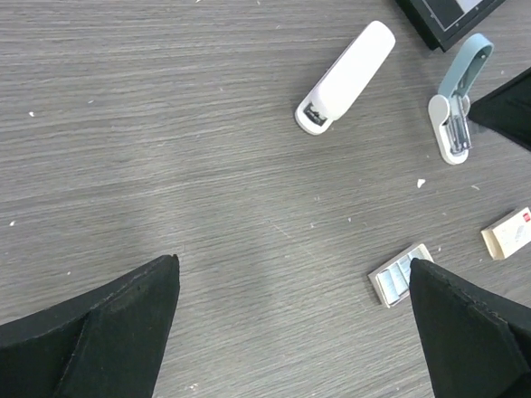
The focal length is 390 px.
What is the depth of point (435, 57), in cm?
38.2
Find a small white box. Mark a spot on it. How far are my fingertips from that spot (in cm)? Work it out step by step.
Where the fingertips would meet: at (293, 266), depth ~ 14.9 cm
Small white box: at (515, 231), depth ~ 37.2 cm
Ahead = object depth - fingertip depth = 37.2 - 14.9 = 22.3 cm
Right of the fingertips ~ 20.8 cm
Down from the fingertips ~ -0.7 cm
Straight-line distance = sqrt(ahead**2 + right**2 + down**2) = sqrt(22.3**2 + 20.8**2 + (-0.7)**2) = 30.5 cm
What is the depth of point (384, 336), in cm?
32.7
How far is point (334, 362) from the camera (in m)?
0.308
